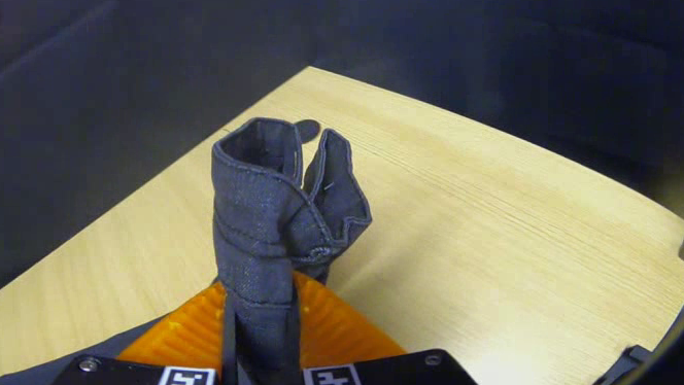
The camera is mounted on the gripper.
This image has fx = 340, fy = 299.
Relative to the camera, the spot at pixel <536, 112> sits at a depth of 27.4 inches.
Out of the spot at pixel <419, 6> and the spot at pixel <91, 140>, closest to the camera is the spot at pixel <91, 140>.
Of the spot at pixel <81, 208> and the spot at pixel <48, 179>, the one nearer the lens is the spot at pixel <48, 179>.
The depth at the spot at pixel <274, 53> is 19.8 inches.
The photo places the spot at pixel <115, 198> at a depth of 18.4 inches.
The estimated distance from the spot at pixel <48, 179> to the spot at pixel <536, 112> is 39.9 inches.
